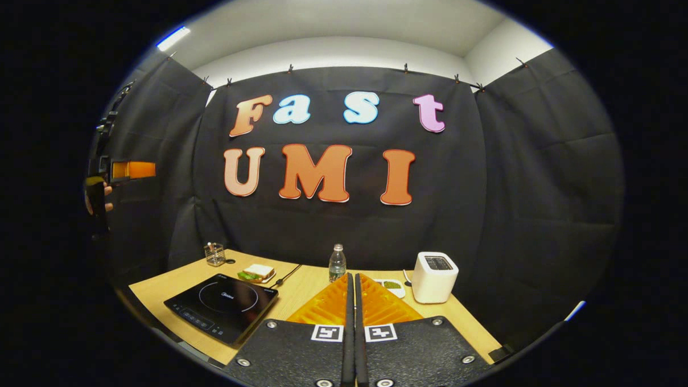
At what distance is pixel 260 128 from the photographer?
2.953 ft

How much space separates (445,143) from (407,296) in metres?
0.854

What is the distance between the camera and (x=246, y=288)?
44.6cm

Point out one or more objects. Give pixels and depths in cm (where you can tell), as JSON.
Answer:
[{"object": "bottle", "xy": [337, 263], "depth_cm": 56.6}, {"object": "cooktop", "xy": [222, 305], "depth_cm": 31.9}, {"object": "sandwich", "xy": [255, 273], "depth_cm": 56.9}, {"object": "glass", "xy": [214, 255]}, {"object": "toaster", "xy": [435, 276], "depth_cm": 43.6}]

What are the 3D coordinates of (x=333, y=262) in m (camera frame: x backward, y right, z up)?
(-0.568, -0.038, -0.259)

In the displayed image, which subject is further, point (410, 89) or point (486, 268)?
point (410, 89)

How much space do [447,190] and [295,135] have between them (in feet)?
2.814

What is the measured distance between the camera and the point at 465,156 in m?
0.821

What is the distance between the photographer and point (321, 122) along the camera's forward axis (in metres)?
0.881

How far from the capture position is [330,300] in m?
0.099

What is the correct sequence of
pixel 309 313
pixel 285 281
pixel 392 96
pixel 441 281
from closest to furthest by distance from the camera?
pixel 309 313
pixel 441 281
pixel 285 281
pixel 392 96

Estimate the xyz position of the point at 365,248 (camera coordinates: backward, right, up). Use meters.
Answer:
(-0.870, 0.104, -0.315)

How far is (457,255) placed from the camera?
80.9cm

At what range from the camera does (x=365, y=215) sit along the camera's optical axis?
86.9 centimetres

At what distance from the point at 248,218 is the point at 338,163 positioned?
23.27 inches

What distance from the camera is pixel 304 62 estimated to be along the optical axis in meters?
0.983

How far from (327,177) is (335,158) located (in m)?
0.111

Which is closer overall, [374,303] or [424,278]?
[374,303]
